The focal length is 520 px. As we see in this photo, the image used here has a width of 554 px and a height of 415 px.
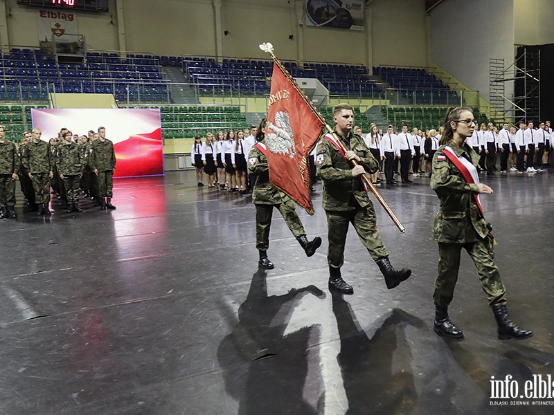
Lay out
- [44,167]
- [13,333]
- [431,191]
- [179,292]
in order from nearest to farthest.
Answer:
[13,333]
[179,292]
[44,167]
[431,191]

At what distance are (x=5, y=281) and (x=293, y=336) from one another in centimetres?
358

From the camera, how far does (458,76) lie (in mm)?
30887

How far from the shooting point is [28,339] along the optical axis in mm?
3988

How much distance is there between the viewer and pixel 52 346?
3856mm

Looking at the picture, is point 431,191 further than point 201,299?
Yes

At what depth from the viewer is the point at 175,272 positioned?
19.3 ft

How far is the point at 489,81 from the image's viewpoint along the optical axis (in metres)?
28.3

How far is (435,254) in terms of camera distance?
628 centimetres

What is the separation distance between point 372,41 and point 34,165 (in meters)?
25.7

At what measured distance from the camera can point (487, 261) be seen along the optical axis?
355cm

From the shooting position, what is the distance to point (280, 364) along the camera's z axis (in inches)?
133

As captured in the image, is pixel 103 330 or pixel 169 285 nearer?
pixel 103 330

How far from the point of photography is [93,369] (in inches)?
136

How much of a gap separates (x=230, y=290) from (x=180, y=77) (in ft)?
75.9

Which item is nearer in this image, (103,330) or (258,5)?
(103,330)

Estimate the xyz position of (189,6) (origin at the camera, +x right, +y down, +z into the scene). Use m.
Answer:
(-4.68, -10.75, 28.09)

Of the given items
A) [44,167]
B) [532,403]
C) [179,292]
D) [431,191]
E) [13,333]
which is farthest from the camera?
[431,191]

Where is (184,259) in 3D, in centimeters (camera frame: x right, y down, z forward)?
(-114, 64, 650)

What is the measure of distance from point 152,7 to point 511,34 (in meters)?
18.5

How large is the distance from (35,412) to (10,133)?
19.8 m

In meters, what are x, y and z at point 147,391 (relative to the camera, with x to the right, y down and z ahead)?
(-0.76, 1.09, 3.11)

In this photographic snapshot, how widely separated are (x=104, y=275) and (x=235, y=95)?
2027 cm
